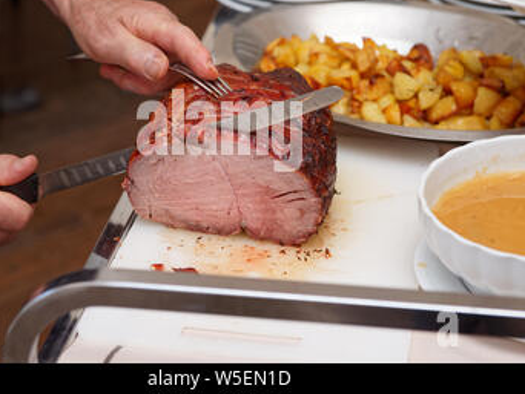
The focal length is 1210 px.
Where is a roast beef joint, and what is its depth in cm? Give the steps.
Pixel: (240, 170)
Edges: (125, 180), (335, 157)
Size in pixels = √((335 - 125)² + (180 - 157)²) = 211 px
Real size ≈ 18.9 cm
Distance from the camera = focal length × real size / size in pixels = 1210 × 18.9 / 211 = 108.4 cm
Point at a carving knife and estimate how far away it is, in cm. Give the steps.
Pixel: (122, 157)
Edges: (2, 190), (343, 92)
Size in pixels = √((343 - 2)² + (190 - 92)²) = 355 px
Real size ≈ 31.2 cm
Distance from the camera = focal length × real size / size in pixels = 1210 × 31.2 / 355 = 106.3 cm
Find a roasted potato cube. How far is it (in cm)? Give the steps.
Pixel: (464, 123)
Edges: (438, 124), (487, 123)
Size in pixels = √((487 - 438)² + (124 - 123)²) = 49 px
Real size ≈ 4.7 cm
Distance from the camera = focal length × real size / size in pixels = 1210 × 4.7 / 49 = 116.1 cm
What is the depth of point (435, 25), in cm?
133.0
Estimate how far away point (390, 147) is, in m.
1.192
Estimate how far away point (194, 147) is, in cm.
107.5
